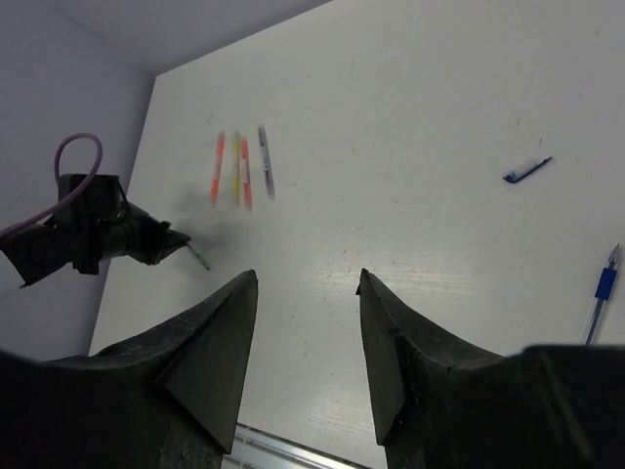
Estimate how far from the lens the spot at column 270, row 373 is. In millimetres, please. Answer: The estimated depth of the spot at column 270, row 373 from the camera is 535 mm.
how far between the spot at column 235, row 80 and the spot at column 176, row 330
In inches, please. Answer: The vector from the spot at column 235, row 80 to the spot at column 176, row 330 has a length of 29.7 in.
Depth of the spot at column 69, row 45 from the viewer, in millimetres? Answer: From where the picture was taken, the spot at column 69, row 45 is about 816 mm away.
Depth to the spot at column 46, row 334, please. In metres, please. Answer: From where the picture was taken, the spot at column 46, row 334 is about 0.760 m away.
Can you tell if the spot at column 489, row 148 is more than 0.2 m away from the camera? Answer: Yes.
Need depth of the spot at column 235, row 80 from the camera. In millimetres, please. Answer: The range from the camera to the spot at column 235, row 80 is 756 mm.
